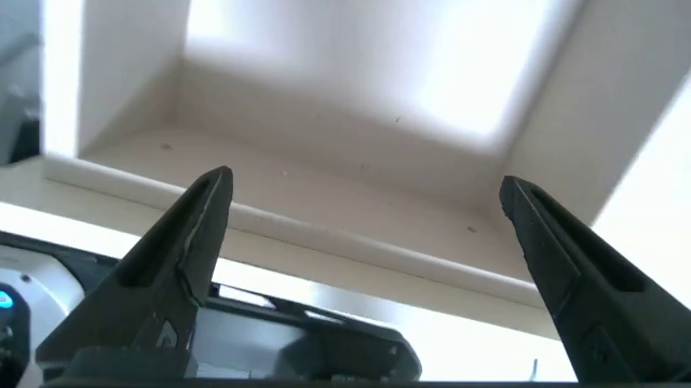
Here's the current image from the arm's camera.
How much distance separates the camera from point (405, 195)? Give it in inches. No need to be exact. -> 14 inches
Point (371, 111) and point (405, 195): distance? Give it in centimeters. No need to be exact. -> 9 centimeters
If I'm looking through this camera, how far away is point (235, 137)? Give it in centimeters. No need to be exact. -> 34 centimeters
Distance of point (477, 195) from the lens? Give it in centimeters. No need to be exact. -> 36 centimeters
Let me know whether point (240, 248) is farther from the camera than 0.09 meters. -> yes
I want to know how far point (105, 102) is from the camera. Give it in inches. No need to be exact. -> 9 inches
